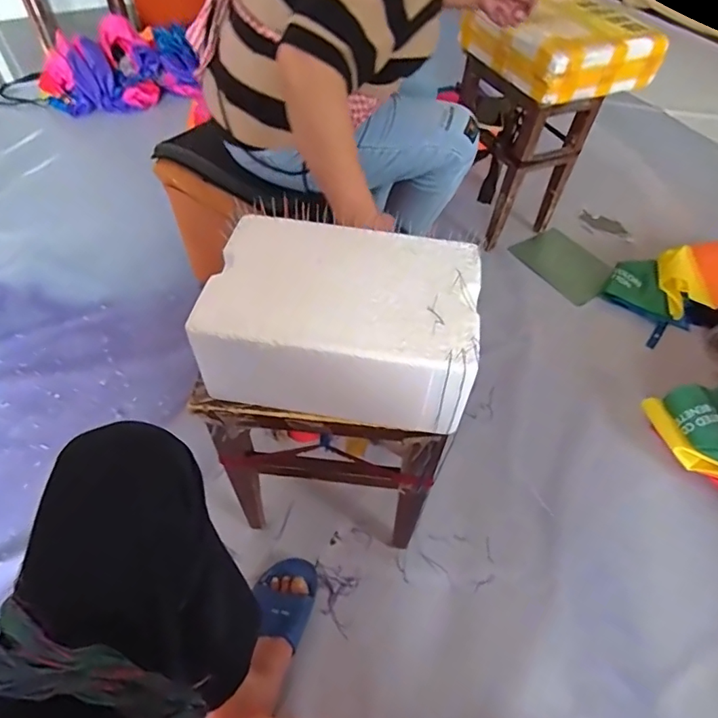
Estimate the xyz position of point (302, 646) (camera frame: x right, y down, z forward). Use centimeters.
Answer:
(-9.1, 46.4, 77.3)

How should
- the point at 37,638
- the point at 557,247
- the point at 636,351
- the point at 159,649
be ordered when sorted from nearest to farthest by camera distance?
the point at 37,638 → the point at 159,649 → the point at 636,351 → the point at 557,247

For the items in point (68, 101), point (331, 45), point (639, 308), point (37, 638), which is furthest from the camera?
point (68, 101)

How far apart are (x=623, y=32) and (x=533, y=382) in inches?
29.90

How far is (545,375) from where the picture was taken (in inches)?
45.31

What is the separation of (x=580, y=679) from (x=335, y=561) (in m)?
0.433

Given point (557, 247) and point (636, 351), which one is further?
point (557, 247)

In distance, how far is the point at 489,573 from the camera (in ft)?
2.812

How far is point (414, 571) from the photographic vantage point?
0.863 metres

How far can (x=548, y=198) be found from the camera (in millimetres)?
1384

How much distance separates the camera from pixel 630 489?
988 millimetres

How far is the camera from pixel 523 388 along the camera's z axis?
44.27 inches

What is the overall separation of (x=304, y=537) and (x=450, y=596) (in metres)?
0.278

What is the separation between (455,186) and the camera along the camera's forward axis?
3.388ft

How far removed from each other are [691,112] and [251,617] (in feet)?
7.993

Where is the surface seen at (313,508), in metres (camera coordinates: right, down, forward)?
(-0.085, 0.284, 0.922)

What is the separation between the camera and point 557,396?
1.133 m

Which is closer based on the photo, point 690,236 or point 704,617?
point 704,617

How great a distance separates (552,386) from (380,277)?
2.462 ft

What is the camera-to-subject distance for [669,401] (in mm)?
1012

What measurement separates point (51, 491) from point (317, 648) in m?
0.544

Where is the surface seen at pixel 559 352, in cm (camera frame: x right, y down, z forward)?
(47.6, -1.3, 116.8)

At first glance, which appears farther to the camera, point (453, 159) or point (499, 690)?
point (453, 159)
